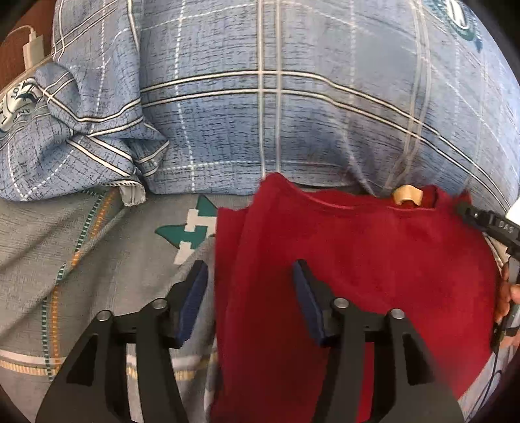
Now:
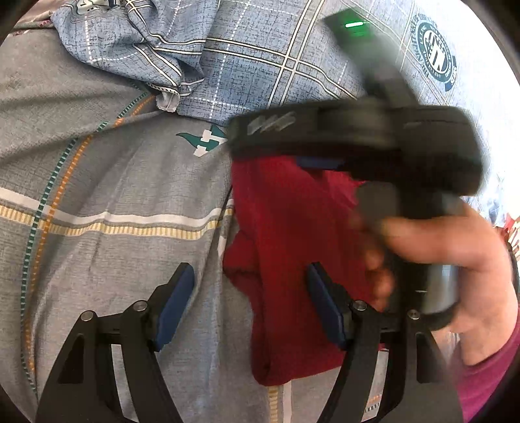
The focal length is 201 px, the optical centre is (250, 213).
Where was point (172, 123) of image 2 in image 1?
[150, 210]
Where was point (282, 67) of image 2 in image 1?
[259, 91]
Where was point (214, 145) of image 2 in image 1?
[201, 235]
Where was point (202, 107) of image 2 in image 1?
[180, 178]
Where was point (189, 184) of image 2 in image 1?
hidden
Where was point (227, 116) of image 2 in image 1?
[214, 180]
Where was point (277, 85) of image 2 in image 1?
[263, 120]
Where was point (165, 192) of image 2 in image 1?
hidden
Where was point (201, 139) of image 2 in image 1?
[186, 228]
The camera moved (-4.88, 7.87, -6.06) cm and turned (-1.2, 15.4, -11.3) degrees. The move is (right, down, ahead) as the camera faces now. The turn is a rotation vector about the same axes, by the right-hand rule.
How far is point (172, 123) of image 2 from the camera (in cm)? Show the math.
Same point in image 1: (150, 210)
Lens distortion: too large to triangulate
Estimated depth ≈ 21.1 cm
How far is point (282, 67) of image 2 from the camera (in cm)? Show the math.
Same point in image 1: (259, 91)
Lens distortion: too large to triangulate
Estimated depth ≈ 19.6 cm
